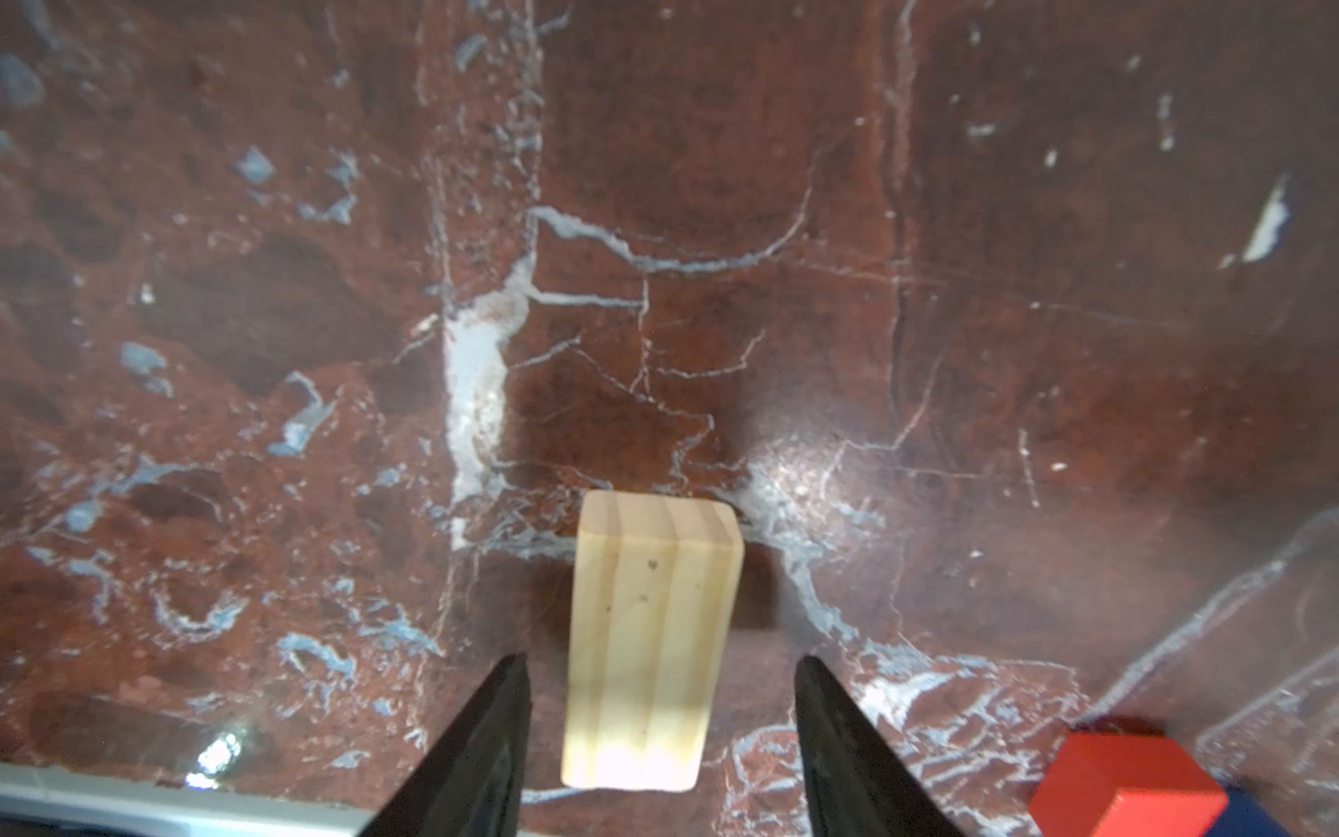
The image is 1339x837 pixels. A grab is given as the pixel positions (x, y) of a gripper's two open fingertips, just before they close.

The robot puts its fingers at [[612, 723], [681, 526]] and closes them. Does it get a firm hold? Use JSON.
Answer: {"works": false, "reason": "too_narrow"}

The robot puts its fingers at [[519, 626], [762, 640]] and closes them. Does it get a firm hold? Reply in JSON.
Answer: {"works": true}

